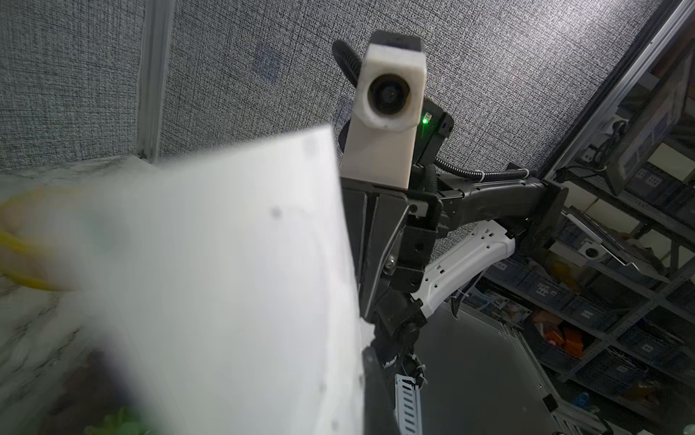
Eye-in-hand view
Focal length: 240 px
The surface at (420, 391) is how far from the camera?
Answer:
46.1 cm
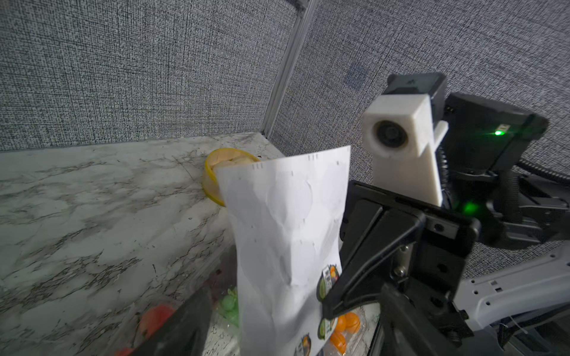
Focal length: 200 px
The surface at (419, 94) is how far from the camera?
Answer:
10.4 cm
